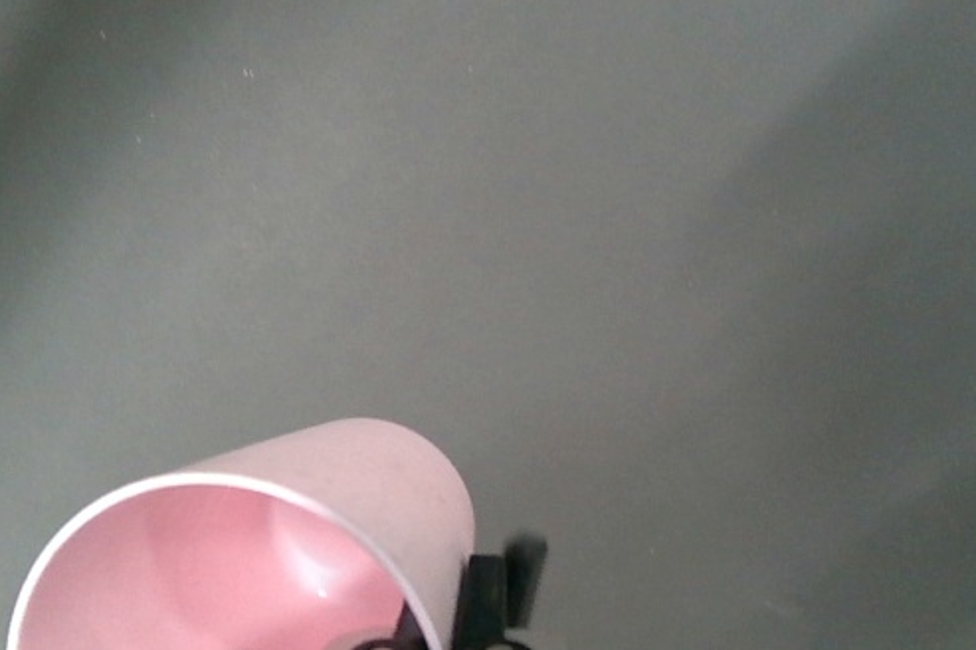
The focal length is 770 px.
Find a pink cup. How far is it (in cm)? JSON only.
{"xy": [284, 547], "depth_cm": 20.0}
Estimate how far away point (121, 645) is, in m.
0.152
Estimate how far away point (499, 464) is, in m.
0.627
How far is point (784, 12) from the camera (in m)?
0.486
